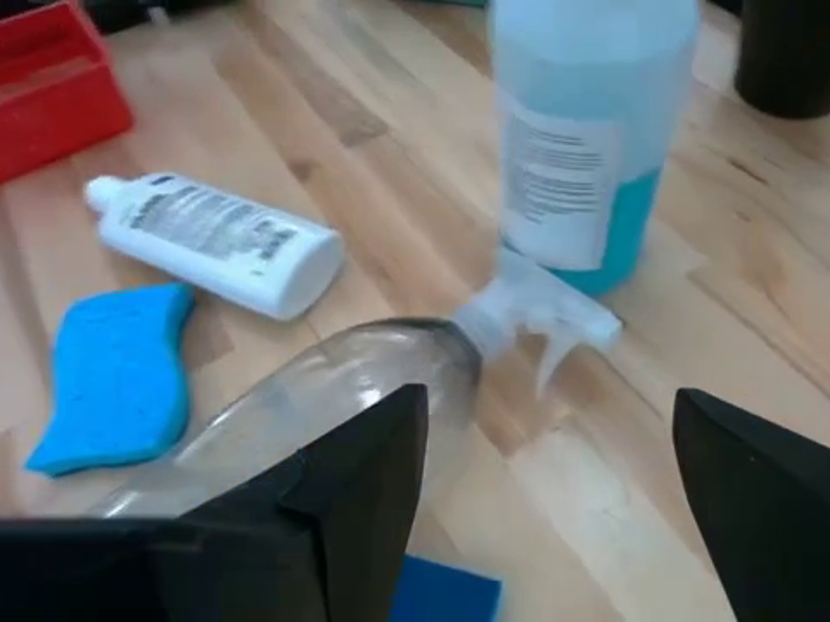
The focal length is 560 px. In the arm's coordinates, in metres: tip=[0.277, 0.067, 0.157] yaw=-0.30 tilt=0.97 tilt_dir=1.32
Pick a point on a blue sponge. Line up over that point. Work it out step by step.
Blue sponge: pixel (123, 403)
Where the gripper would land: (547, 575)
Offset right in the picture: about -0.216 m
Offset up in the picture: about 0.080 m
Picture right, in the arm's axes = (cos(yaw), sin(yaw)) = (cos(-0.30), sin(-0.30)) = (0.955, -0.296)
Picture up, in the arm's axes = (-sin(yaw), cos(yaw)) = (0.296, 0.955)
Move = offset right * picture right + offset up * picture up = -0.216 * (0.955, -0.296) + 0.080 * (0.296, 0.955) = (-0.183, 0.140) m
Target = tip + move = (0.277, 0.067) + (-0.183, 0.140) = (0.094, 0.207) m
Length of the move = sqrt((-0.183)^2 + 0.140^2) = 0.230 m
Lined up to begin with (within 0.02 m)? 0.230 >= 0.02, so no
